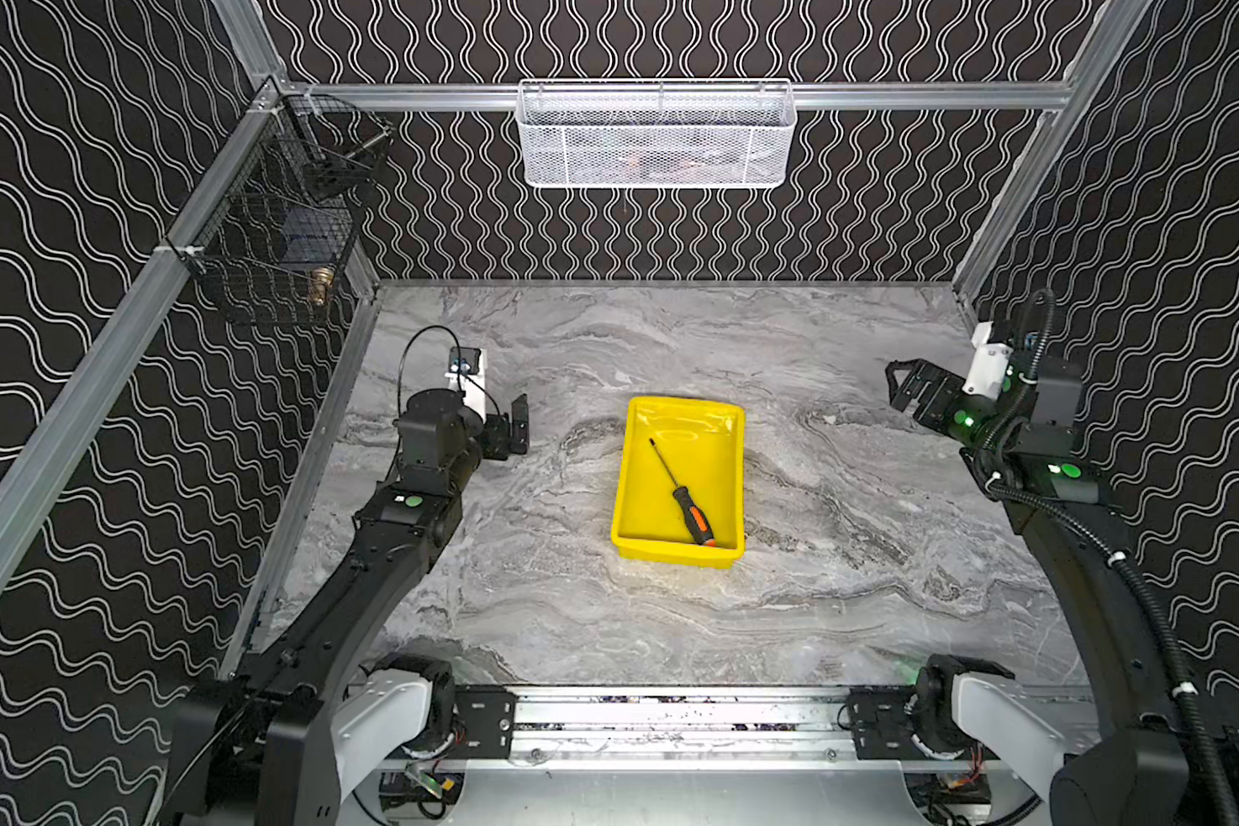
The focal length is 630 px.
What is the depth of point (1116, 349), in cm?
86.2
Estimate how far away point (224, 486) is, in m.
0.84
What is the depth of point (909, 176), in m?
1.09
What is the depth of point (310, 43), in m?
0.91
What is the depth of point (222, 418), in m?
0.85
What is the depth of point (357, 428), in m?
1.03
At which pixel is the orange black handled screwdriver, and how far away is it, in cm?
(698, 521), 89.4 cm
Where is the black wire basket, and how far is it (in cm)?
(280, 243), 93.8 cm
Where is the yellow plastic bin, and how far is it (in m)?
(703, 444), 1.007 m
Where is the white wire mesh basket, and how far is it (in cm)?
(653, 134), 61.7 cm
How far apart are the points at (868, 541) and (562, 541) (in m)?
0.44
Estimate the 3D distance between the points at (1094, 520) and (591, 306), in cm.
85.6
